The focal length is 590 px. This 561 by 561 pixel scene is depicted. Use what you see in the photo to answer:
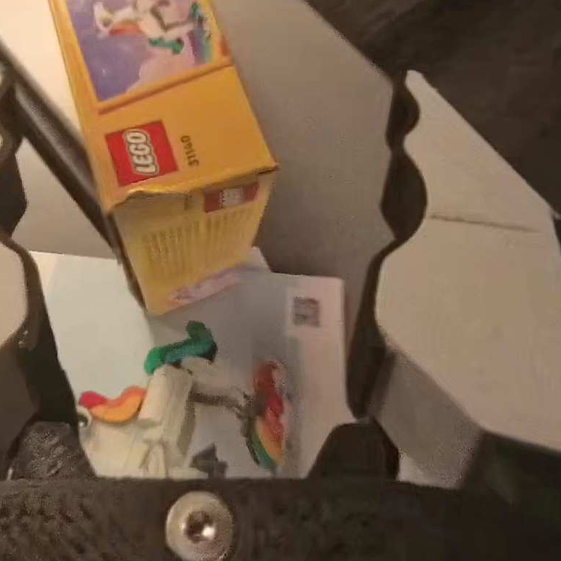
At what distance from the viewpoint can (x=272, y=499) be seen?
0.195 feet

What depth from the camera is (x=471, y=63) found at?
1.249 metres

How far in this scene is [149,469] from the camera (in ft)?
0.860

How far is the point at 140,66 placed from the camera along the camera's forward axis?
0.140 metres

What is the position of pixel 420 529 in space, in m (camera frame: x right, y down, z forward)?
(0.011, 0.020, 0.059)

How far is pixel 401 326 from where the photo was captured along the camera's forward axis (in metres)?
0.078

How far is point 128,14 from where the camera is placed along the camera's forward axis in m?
0.141

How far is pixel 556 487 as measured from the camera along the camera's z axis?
0.068 meters

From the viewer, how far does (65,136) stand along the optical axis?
28.4 cm

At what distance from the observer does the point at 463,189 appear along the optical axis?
98 mm
